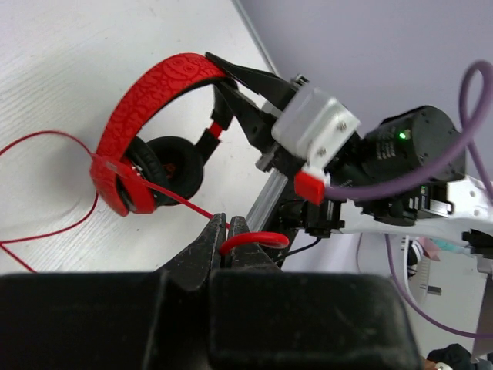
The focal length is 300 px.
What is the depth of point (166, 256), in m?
0.463
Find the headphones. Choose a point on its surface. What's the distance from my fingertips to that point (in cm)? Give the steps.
Where the fingertips would meet: at (229, 222), depth ≈ 14.9 cm
Headphones: at (170, 162), depth ≈ 33.2 cm
Forward = object depth - fingertip depth = 33.2 - 14.9 = 18.3 cm
Right of the fingertips ≈ -7.1 cm
Down from the fingertips ≈ -4.5 cm
Distance = √(forward² + right² + down²) = √(18.3² + (-7.1)² + (-4.5)²) = 20.1 cm
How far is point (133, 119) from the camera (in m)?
0.253
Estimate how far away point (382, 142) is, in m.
0.240
